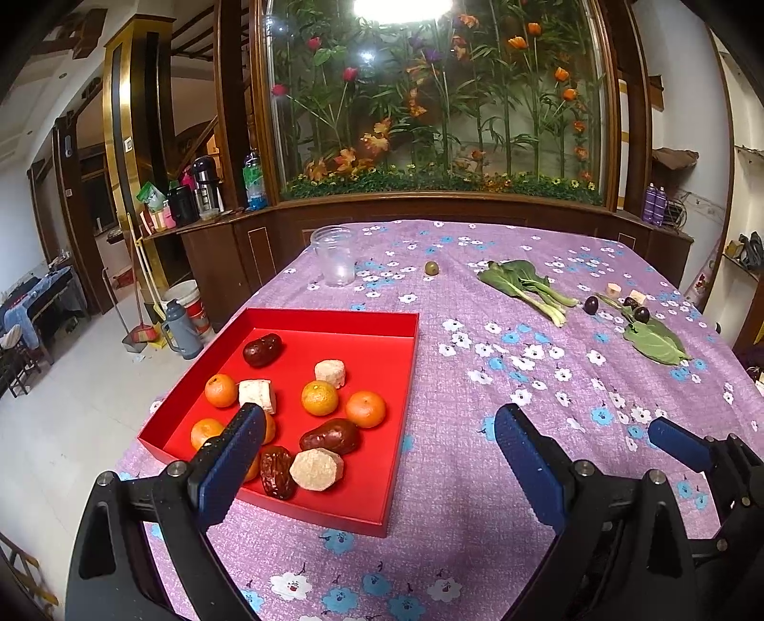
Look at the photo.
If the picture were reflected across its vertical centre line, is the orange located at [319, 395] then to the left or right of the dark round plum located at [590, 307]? right
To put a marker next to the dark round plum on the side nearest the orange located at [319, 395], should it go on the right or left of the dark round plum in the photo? left
